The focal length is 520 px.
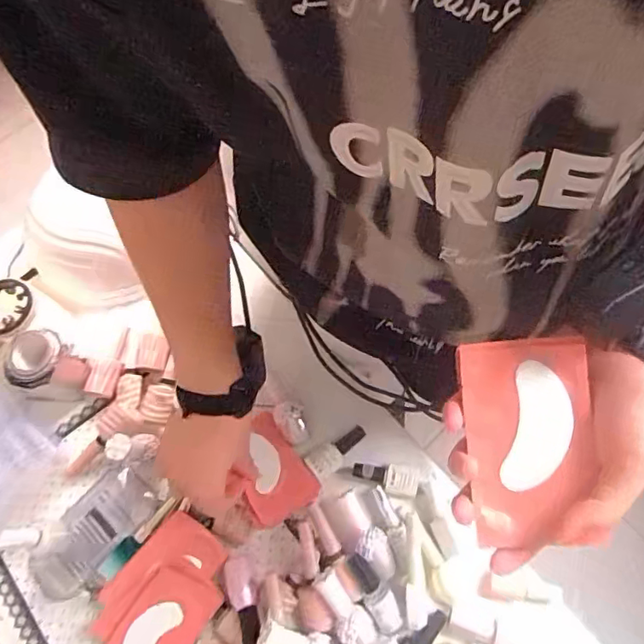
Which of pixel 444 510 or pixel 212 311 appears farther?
pixel 444 510

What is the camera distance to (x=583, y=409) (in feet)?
0.916

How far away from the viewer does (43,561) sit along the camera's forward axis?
0.578 metres

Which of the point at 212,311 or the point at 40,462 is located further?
the point at 40,462

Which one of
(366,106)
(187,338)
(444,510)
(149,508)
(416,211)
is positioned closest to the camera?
(366,106)

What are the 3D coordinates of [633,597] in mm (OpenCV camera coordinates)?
(703, 620, 1149)

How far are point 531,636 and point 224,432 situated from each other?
35.1cm

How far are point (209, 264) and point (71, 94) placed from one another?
0.164m

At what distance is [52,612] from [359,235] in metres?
0.503

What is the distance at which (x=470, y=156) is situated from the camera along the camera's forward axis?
22.6 centimetres

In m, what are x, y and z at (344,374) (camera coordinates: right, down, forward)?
(0.026, 0.055, 0.564)

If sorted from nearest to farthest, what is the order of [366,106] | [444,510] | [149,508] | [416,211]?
[366,106] → [416,211] → [444,510] → [149,508]

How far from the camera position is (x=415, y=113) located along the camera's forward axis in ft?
0.755

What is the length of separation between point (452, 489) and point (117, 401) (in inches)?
15.18

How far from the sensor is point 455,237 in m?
0.277

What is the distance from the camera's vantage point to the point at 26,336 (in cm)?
56.9

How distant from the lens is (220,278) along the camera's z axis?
452 mm

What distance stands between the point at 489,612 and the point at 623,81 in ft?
1.621

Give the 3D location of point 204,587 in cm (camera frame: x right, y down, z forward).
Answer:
(-11.3, 26.0, 54.3)

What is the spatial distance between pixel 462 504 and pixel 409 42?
0.789ft

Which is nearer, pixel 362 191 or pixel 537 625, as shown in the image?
pixel 362 191

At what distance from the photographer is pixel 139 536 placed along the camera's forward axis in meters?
0.567

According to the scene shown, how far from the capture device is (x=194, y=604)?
54.2 cm
